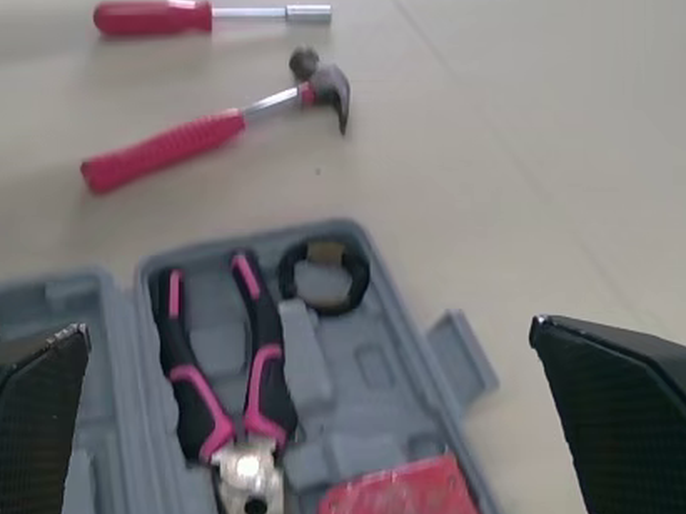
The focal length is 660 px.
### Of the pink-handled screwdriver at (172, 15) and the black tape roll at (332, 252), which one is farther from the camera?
the pink-handled screwdriver

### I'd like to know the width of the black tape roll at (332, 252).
4.4 centimeters

